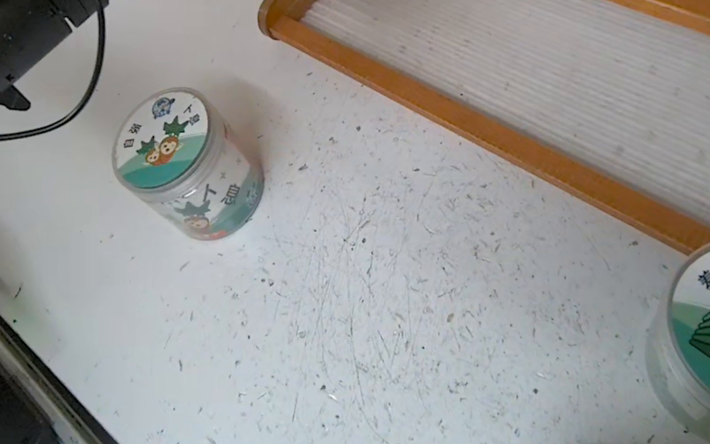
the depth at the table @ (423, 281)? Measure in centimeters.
The table @ (423, 281) sits about 43.0 cm away.
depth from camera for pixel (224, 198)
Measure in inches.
Roughly 17.9 in.
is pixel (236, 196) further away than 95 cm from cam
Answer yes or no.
No.
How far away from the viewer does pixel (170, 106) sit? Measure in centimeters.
Around 44.4 cm.
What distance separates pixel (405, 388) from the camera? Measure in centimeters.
40.6 cm or so.
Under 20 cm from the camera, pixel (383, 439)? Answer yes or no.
No.
